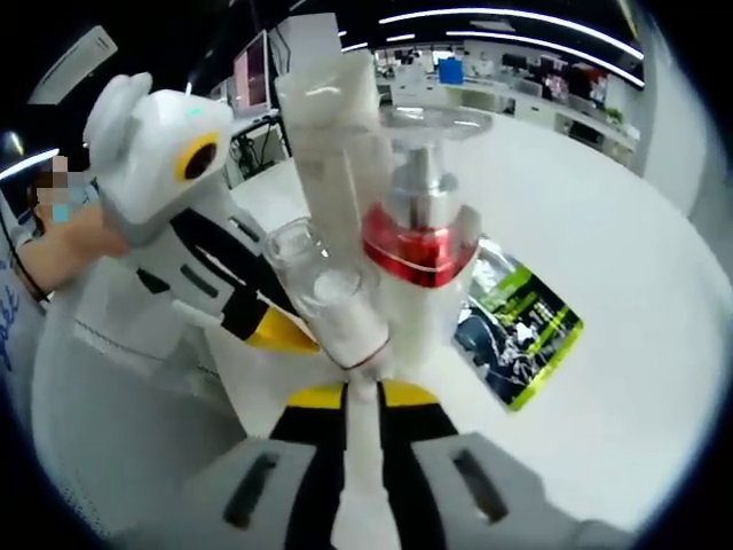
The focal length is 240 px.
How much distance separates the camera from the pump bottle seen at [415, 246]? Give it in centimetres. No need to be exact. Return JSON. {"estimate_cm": 7}
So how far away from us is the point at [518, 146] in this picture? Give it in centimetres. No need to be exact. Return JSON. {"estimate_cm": 45}
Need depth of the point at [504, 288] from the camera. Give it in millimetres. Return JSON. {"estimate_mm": 198}
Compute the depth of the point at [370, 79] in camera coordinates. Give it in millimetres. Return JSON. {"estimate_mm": 59}
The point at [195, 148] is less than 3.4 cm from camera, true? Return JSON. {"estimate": false}
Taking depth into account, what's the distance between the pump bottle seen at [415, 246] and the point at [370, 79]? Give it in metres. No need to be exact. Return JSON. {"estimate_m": 0.06}
